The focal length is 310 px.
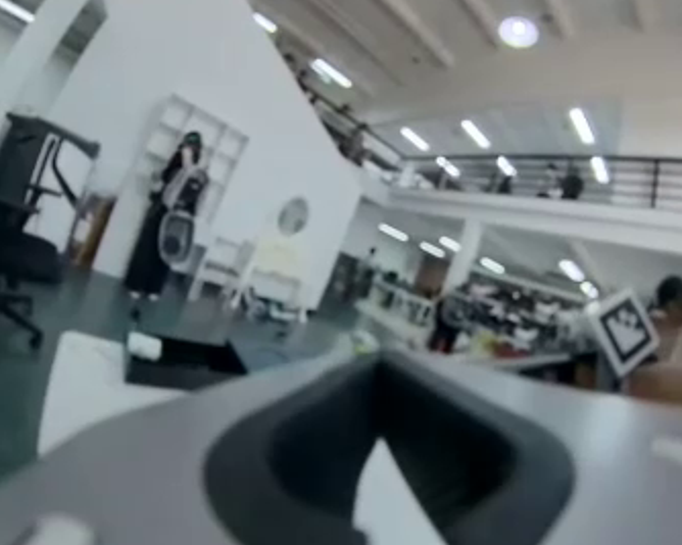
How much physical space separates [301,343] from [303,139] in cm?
245.6

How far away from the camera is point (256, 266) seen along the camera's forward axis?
11.846 ft

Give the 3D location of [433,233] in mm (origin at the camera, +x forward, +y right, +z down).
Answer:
(8007, 2503, -998)

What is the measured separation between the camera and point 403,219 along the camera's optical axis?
788.4 centimetres

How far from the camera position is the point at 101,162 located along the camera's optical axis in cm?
256.7

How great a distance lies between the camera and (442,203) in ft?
17.264

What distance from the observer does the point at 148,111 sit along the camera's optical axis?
2.635 metres

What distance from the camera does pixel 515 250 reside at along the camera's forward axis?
650.1cm

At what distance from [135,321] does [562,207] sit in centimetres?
484.3

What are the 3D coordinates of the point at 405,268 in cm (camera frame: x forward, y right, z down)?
(930.1, 195.0, -9.2)

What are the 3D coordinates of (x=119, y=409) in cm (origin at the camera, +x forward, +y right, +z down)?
(42.9, -34.0, 22.6)

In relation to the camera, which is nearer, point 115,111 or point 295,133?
point 115,111

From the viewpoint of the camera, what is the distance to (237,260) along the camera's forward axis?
3.498 m

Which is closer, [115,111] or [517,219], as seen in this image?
[115,111]

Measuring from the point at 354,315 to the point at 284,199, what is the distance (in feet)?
9.896

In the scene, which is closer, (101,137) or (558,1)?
(101,137)

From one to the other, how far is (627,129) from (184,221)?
5676mm

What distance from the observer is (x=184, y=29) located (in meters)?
2.515

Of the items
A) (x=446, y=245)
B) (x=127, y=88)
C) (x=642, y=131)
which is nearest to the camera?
(x=127, y=88)

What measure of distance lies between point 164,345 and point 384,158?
6825mm

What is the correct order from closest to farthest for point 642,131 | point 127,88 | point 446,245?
point 127,88 < point 642,131 < point 446,245

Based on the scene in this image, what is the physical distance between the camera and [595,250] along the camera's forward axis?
4305 millimetres

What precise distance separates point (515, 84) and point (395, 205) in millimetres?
3448
